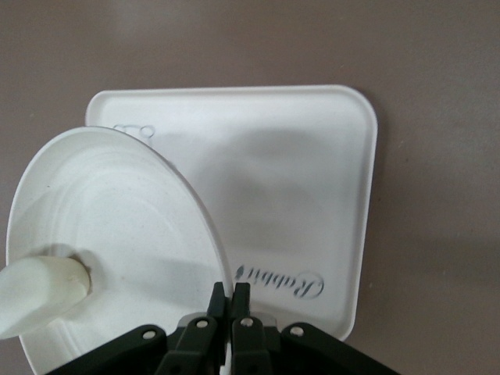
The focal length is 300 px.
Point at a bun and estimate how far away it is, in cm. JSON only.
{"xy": [39, 293], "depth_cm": 19.7}
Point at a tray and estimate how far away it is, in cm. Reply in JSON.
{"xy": [312, 195], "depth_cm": 25.3}
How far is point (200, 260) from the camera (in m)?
0.184
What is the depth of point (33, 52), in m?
0.380
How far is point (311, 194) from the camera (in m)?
0.253
